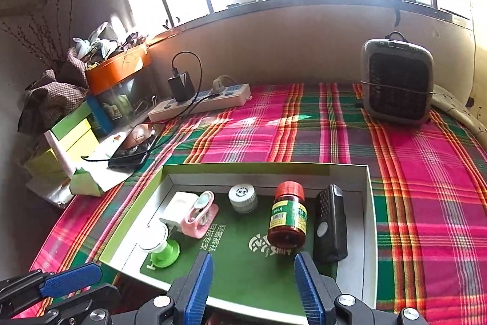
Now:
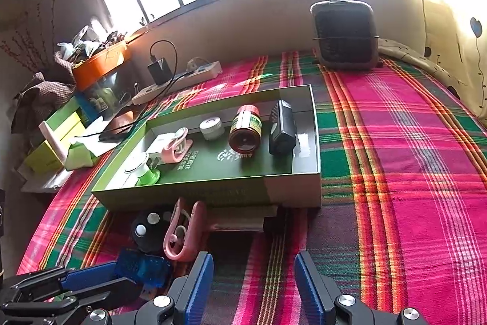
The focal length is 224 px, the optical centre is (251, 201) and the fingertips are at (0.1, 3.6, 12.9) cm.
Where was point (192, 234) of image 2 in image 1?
out of view
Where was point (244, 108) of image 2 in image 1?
[287, 188]
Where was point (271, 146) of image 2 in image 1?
[318, 255]
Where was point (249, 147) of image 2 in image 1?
[290, 245]
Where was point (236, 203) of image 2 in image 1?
[270, 324]
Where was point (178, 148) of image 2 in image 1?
[202, 221]
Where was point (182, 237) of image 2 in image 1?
out of view
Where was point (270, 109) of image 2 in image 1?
[317, 190]
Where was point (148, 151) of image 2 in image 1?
[165, 212]
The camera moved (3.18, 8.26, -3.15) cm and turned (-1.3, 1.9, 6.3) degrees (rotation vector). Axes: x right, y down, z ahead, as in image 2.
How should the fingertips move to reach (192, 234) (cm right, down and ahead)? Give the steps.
Match in image 1: out of view, so can't triangulate
Depth by eye ≈ 15.5 cm
Right of the camera = (x − centre x) × depth / focal length = (192 − 251) × 15.5 / 224 = -4.1 cm
Down from the camera = (y − centre y) × depth / focal length = (234 − 201) × 15.5 / 224 = 2.3 cm
Offset = (right, down, depth) − fingertips = (-4.1, 2.3, 15.5) − (0.1, 3.6, 12.9) = (-4.2, -1.3, 2.6) cm
Between the fingers? no
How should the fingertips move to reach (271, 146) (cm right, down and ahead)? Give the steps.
Match in image 1: (318, 255)
Lens distortion: small
Without the rotation = (318, 255) rotated by (1.3, -1.9, -6.3) degrees = (315, 242)
Disparity in y = 242 − 146 = 96 px
Pixels from centre = 242 − 201 = 41 px
Depth = (focal length × move down − pixels from centre × move ahead) / disparity = (224 × 8.26 − 41 × (-3.15)) / 96 = (1850.24 − (-129.15)) / 96 = 1979.39 / 96 = 20.6 cm
Right of the camera ≈ 1.9 cm
Down from the camera ≈ -5.2 cm
Offset = (right, down, depth) − fingertips = (1.9, -5.2, 20.6) − (0.1, 3.6, 12.9) = (1.8, -8.8, 7.7) cm
Between the fingers? no
